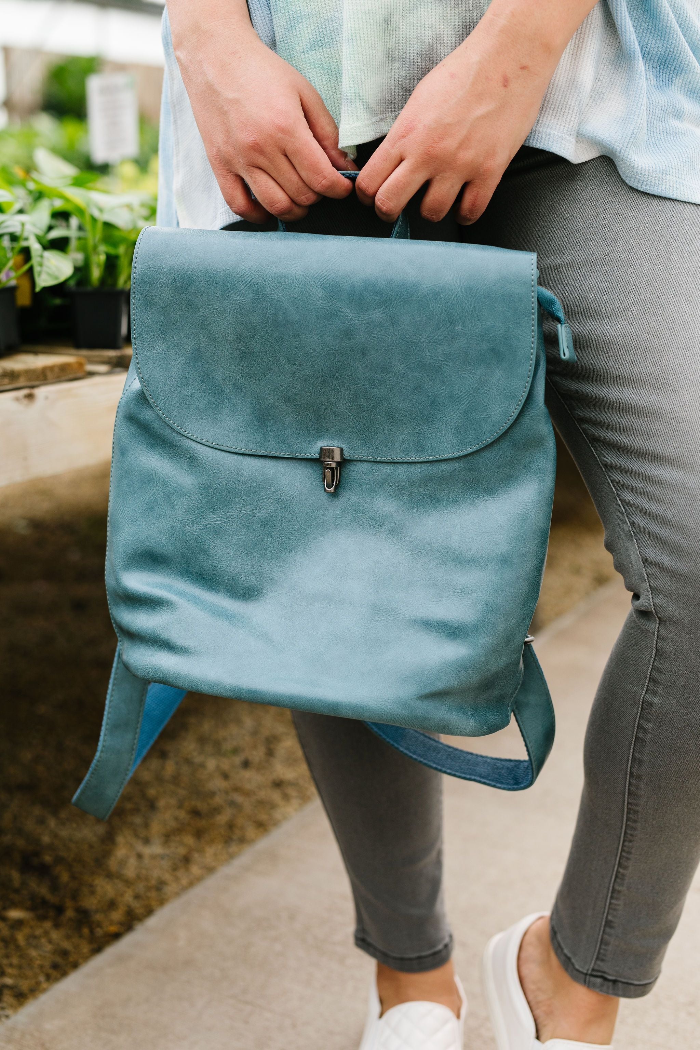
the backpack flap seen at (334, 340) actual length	11.1 in.
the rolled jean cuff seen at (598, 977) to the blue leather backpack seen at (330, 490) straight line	16.8 in.
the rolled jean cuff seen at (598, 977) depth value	40.2 in.
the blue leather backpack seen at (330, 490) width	12.3 in.
